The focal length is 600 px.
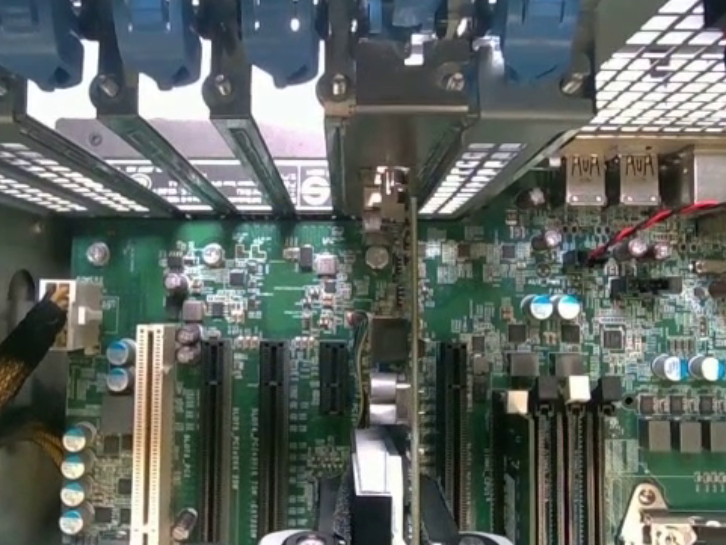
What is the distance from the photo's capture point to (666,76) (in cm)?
14.0

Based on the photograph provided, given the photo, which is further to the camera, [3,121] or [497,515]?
[497,515]

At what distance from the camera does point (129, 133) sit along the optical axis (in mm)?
113

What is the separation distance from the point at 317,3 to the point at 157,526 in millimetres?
169

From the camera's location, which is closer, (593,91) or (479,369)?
(593,91)

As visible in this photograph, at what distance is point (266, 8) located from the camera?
0.090 metres

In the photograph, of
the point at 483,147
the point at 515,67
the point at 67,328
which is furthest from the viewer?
the point at 67,328

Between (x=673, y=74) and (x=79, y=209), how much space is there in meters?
0.176

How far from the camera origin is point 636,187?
0.661 ft

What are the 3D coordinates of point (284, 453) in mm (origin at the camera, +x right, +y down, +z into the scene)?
(-28, 63, 206)

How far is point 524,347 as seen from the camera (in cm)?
21.2

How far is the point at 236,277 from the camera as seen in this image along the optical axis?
0.211m

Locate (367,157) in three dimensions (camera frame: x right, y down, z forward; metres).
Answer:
(0.001, -0.025, 0.131)

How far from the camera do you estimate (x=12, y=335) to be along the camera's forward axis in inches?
5.84

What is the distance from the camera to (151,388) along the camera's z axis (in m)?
0.194

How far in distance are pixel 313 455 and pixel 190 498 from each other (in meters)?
0.045

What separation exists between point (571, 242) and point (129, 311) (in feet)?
0.523

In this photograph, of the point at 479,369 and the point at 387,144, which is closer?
the point at 387,144

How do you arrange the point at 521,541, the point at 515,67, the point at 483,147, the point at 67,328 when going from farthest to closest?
the point at 521,541
the point at 67,328
the point at 483,147
the point at 515,67

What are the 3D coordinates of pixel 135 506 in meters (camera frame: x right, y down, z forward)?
(-0.075, 0.077, 0.192)

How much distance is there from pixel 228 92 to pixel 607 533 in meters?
0.193

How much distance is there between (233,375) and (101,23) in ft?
0.442

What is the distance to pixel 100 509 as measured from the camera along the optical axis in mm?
202
